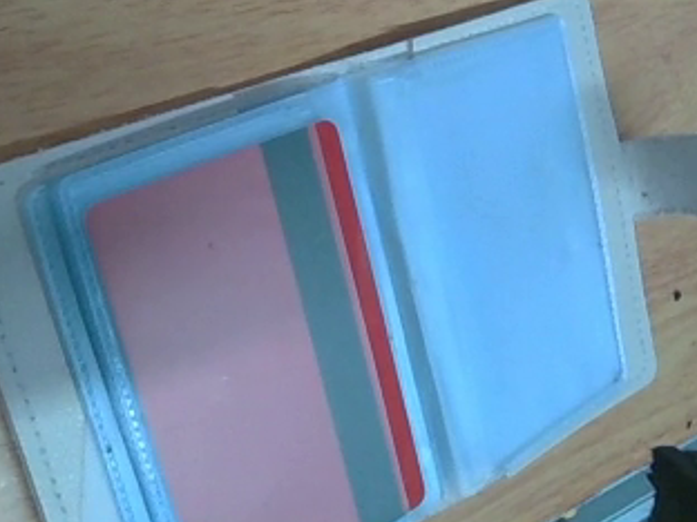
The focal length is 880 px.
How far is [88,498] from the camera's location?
154 millimetres

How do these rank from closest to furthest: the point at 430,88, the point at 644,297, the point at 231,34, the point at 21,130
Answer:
the point at 21,130 → the point at 231,34 → the point at 430,88 → the point at 644,297

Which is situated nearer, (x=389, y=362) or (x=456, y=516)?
(x=389, y=362)

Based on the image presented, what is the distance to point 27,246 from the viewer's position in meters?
0.142

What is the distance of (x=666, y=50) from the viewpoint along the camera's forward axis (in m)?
0.240

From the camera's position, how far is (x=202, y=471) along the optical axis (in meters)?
0.164

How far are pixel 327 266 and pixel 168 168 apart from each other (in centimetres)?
3.9

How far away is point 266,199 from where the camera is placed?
0.163 meters

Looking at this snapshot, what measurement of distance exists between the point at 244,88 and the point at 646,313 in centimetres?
12.9

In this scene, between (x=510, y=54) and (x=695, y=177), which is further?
(x=695, y=177)

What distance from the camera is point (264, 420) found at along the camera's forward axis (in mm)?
170

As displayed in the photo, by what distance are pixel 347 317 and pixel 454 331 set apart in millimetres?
30

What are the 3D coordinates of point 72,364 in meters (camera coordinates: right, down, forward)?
(-0.048, 0.018, 0.149)

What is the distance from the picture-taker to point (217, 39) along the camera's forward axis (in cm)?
16.2

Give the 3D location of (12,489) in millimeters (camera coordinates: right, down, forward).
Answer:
(-59, 40, 149)

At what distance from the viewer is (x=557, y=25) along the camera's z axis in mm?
209

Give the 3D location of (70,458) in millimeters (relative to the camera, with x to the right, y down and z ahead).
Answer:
(-49, 35, 152)

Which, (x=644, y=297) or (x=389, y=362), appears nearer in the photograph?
(x=389, y=362)

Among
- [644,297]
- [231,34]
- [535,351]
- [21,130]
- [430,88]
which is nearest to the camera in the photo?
[21,130]

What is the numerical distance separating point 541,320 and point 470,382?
2.5 cm

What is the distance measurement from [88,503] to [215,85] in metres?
0.080

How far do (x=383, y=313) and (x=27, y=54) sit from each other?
0.087 meters

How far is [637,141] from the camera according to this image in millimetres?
230
